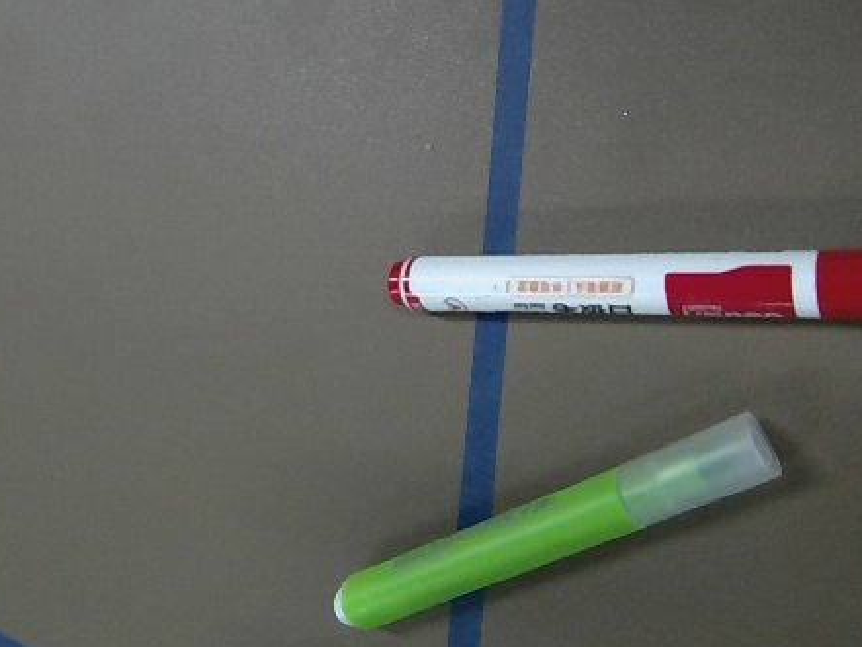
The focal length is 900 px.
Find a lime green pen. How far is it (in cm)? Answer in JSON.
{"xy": [726, 458], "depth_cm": 20.8}
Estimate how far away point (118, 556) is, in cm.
33.4
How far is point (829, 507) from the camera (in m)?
0.205
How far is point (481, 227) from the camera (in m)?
0.260
